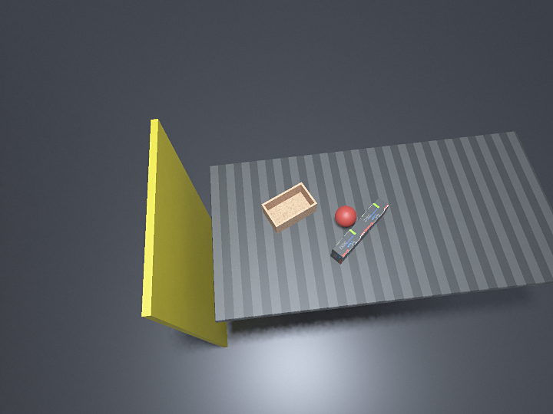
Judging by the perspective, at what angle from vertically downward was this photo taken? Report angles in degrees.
25°
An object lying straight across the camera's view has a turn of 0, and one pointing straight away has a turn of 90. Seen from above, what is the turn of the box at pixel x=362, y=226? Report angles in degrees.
47°
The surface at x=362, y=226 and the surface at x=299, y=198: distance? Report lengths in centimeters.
23 cm
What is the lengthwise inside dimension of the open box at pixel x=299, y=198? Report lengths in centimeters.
13 cm
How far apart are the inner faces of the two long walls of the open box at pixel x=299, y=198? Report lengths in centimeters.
8 cm
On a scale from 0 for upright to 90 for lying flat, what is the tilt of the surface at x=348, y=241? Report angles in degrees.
90°
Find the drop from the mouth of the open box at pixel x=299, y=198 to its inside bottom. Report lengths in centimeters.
5 cm
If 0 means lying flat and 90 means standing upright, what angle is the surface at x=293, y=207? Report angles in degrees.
0°
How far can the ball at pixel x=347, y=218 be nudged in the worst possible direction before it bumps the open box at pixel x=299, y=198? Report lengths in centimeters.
6 cm
